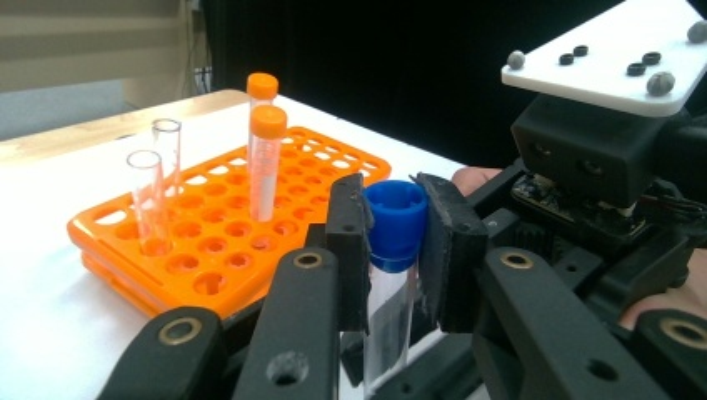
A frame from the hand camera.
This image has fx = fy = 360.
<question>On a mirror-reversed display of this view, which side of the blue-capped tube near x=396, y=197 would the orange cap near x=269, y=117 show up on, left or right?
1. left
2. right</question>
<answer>2</answer>
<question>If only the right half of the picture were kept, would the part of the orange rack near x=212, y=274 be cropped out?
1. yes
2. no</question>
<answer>1</answer>
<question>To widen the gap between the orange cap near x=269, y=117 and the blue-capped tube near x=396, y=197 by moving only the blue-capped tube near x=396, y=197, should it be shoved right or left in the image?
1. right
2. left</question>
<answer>1</answer>
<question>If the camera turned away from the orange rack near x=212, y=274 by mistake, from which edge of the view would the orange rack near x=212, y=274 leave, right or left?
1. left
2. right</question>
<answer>1</answer>
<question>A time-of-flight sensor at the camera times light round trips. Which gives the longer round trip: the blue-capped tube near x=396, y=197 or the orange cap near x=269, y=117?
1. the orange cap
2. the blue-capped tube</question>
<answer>1</answer>
